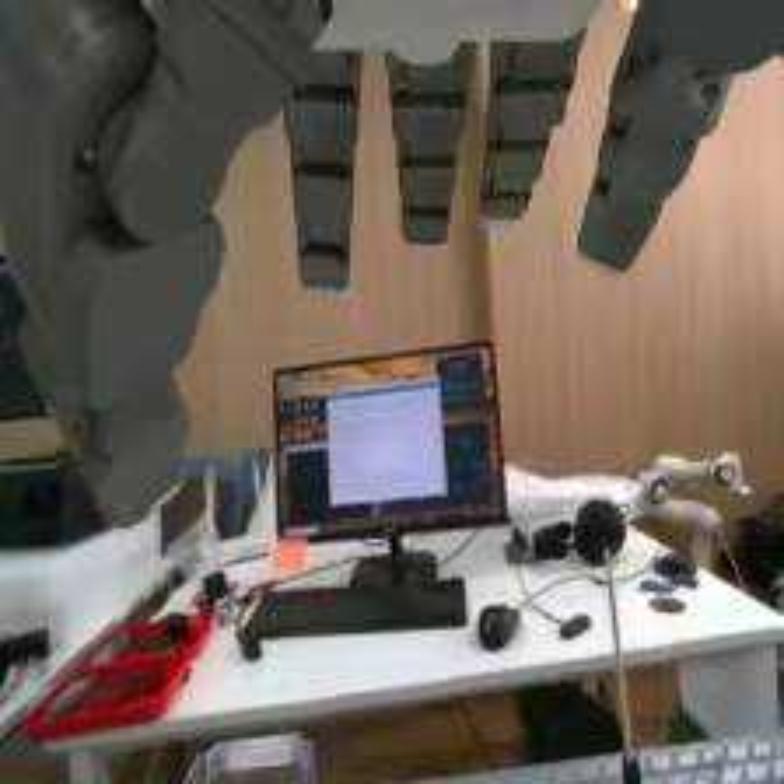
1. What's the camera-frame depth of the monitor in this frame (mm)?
1112 millimetres
